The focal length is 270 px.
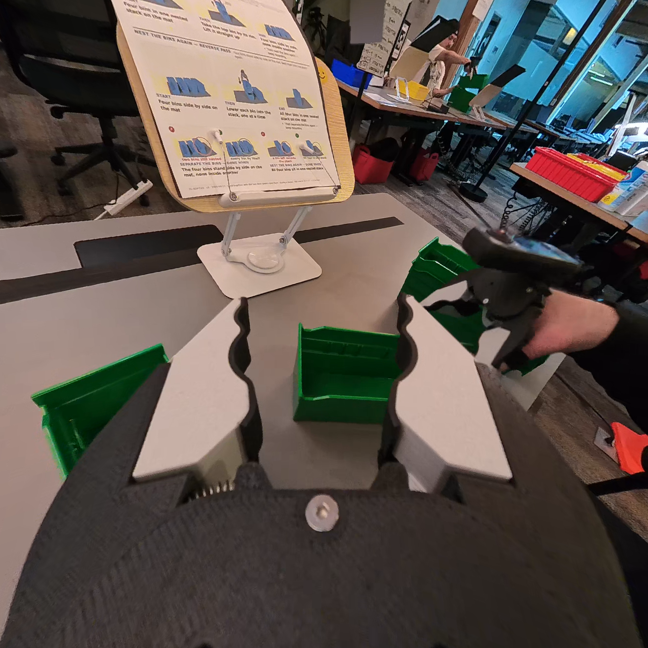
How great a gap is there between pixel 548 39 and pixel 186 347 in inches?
300.90

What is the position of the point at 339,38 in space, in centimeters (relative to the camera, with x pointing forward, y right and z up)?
(228.3, 12.9, 239.4)

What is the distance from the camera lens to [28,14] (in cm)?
124.3

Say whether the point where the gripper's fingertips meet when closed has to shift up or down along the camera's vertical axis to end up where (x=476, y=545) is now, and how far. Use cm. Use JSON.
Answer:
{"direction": "down", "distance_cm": 5.2}

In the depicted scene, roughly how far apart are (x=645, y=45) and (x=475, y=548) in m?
7.955

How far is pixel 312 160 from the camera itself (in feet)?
1.549

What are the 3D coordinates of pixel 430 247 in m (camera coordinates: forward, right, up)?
(0.582, 0.228, 0.164)

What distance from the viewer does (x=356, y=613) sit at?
39 millimetres

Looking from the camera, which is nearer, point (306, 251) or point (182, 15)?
point (182, 15)

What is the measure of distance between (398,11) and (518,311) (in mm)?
1860

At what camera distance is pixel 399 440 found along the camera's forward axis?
70mm

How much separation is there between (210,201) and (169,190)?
0.050 metres

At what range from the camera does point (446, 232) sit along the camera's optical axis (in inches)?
102.66

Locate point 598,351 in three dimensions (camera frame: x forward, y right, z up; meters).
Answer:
(0.301, 0.304, -0.030)

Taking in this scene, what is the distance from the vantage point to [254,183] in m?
0.410

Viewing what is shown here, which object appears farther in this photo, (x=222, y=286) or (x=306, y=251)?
(x=306, y=251)

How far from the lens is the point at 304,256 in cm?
62.9

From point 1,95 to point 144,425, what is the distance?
3597 mm

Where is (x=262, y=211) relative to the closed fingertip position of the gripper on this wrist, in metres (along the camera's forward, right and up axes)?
(0.564, -0.163, 0.281)

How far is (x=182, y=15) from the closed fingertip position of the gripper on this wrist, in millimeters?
466

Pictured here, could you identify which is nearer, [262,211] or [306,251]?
[306,251]

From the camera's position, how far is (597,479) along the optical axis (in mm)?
1263

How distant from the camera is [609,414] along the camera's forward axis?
1.563 m

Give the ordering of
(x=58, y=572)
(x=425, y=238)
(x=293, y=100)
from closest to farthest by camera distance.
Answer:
(x=58, y=572), (x=293, y=100), (x=425, y=238)

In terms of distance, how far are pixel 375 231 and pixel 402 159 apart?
3.006 meters

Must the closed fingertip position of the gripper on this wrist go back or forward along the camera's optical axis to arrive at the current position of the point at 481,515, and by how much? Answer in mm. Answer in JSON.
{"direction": "back", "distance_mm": 99}

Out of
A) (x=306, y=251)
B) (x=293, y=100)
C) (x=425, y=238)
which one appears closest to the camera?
(x=293, y=100)
